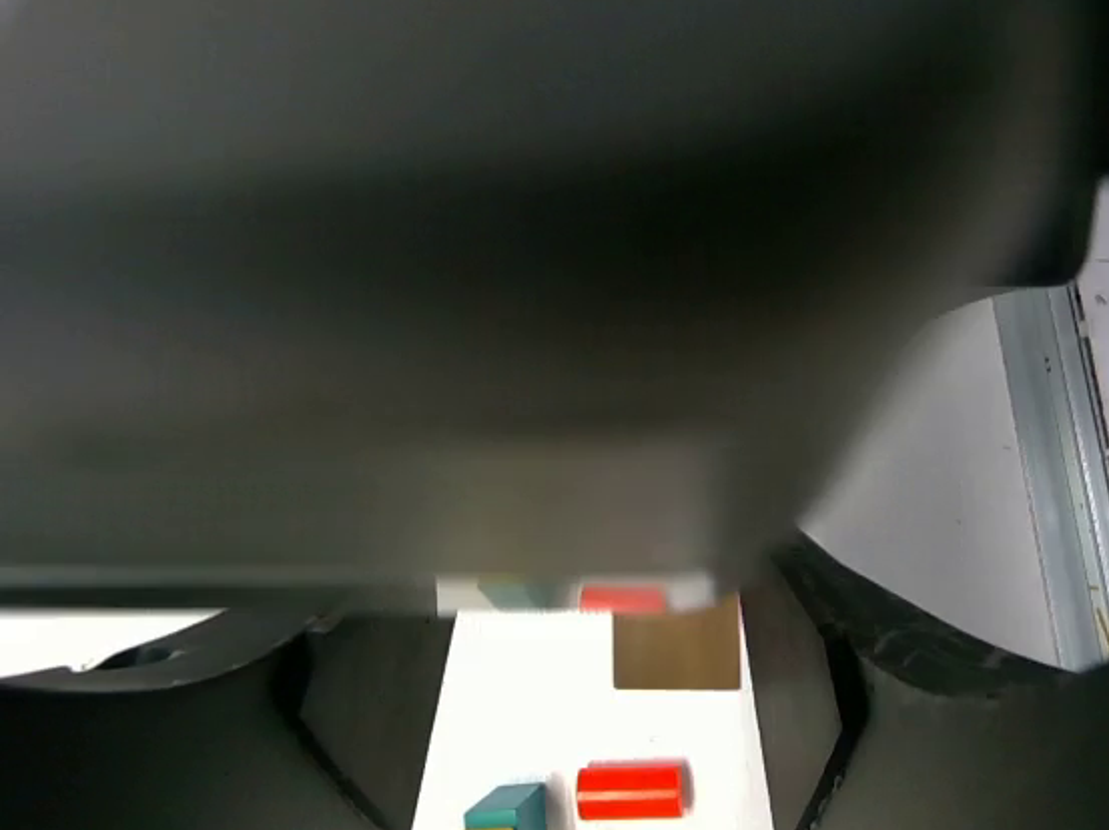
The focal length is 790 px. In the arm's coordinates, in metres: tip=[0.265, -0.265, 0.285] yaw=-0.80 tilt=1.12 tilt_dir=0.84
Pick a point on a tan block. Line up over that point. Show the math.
Tan block: pixel (674, 650)
Where the gripper would land: (698, 570)
Offset right in the picture: about 0.014 m (measured in the arm's xy plane; from this camera angle, the point appears left of the landing spot)
Offset up in the picture: about -0.026 m
Picture right, in the arm's axes = (cos(yaw), sin(yaw)) = (cos(-0.80), sin(-0.80)) = (0.697, -0.717)
Picture up, in the arm's axes = (-sin(yaw), cos(yaw)) = (0.717, 0.697)
Move = offset right * picture right + offset up * picture up = 0.014 * (0.697, -0.717) + (-0.026) * (0.717, 0.697) = (-0.009, -0.028) m
New position = tip + move = (0.265, -0.265) + (-0.009, -0.028) = (0.256, -0.293) m
Length of the move = sqrt((-0.009)^2 + (-0.028)^2) = 0.029 m
Lined up before moving (within 0.02 m)? 0.029 >= 0.02, so no
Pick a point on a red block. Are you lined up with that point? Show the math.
Red block: pixel (632, 790)
Where the gripper would land: (698, 570)
Offset right in the picture: about -0.032 m
Offset up in the picture: about -0.105 m
Picture right, in the arm's axes = (cos(yaw), sin(yaw)) = (cos(-0.80), sin(-0.80)) = (0.697, -0.717)
Picture up, in the arm's axes = (-sin(yaw), cos(yaw)) = (0.717, 0.697)
Move = offset right * picture right + offset up * picture up = -0.032 * (0.697, -0.717) + (-0.105) * (0.717, 0.697) = (-0.098, -0.050) m
New position = tip + move = (0.265, -0.265) + (-0.098, -0.050) = (0.167, -0.315) m
Length of the move = sqrt((-0.098)^2 + (-0.050)^2) = 0.110 m
Lined up (within 0.02 m)? 0.110 >= 0.02, so no
